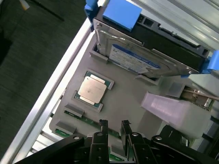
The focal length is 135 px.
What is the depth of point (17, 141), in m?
0.261
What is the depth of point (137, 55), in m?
0.142
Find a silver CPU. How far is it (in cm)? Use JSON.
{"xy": [91, 89], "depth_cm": 24.2}
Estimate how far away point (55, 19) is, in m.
1.098
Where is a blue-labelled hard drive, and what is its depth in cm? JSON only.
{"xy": [137, 59], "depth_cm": 15.8}
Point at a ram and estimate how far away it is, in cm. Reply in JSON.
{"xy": [81, 118], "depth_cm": 23.9}
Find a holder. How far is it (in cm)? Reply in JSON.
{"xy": [111, 84], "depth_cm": 24.6}
